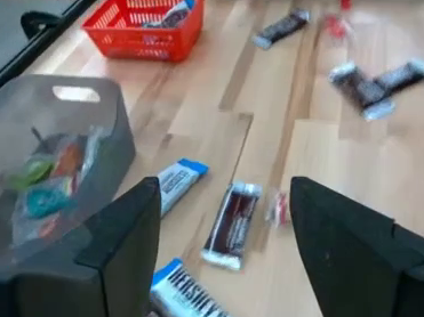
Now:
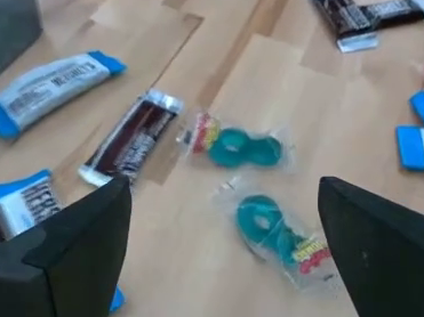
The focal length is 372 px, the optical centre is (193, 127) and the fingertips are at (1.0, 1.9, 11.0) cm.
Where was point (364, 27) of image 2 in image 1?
[379, 99]
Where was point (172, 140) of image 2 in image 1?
[261, 219]
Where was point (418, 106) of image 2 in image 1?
out of view
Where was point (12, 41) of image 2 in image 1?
[118, 165]
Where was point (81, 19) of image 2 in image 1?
[161, 135]
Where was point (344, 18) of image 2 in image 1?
[362, 94]
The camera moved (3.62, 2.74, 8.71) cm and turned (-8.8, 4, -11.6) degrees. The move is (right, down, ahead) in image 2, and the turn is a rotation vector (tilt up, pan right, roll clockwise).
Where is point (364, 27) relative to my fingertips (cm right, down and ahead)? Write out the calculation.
Match in image 1: (379, 99)
Lens distortion: small
Corrected for the turn = (379, 99) rotated by (8.8, -4, 11.6) degrees = (358, 78)
Parallax in y = 78 − 27 = 51 px
Pixels from centre = 78 − 127 = -49 px
Depth = (focal length × move down − pixels from centre × move ahead) ÷ parallax = (372 × 2.74 − (-49) × 8.71) ÷ 51 = (1019.28 − (-426.79)) ÷ 51 = 1446.07 ÷ 51 = 28.4 cm
Right of the camera ≈ 13.2 cm
Down from the camera ≈ -7.7 cm
Offset = (right, down, depth) − fingertips = (13.2, -7.7, 28.4) − (1.0, 1.9, 11.0) = (12.2, -9.6, 17.4) cm
Is that point where the fingertips would close? no
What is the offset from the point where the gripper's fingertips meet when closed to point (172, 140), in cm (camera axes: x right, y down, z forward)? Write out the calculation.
Match in image 1: (261, 219)
Lens distortion: small
Corrected for the turn = (261, 219) rotated by (8.8, -4, 11.6) degrees = (220, 169)
Parallax in x = 220 − 172 = 48 px
Pixels from centre = 220 − 193 = 27 px
Depth = (focal length × move right − pixels from centre × move ahead) ÷ parallax = (372 × 3.62 − 27 × 8.71) ÷ 48 = (1346.64 − 235.17) ÷ 48 = 1111.47 ÷ 48 = 23.2 cm
Right of the camera = (x − centre x) × depth ÷ focal length = (172 − 193) × 23.2 ÷ 372 = -1.3 cm
Down from the camera = (y − centre y) × depth ÷ focal length = (140 − 127) × 23.2 ÷ 372 = 0.8 cm
Offset = (right, down, depth) − fingertips = (-1.3, 0.8, 23.2) − (1.0, 1.9, 11.0) = (-2.3, -1.1, 12.2) cm
Is that point where the fingertips would close? no
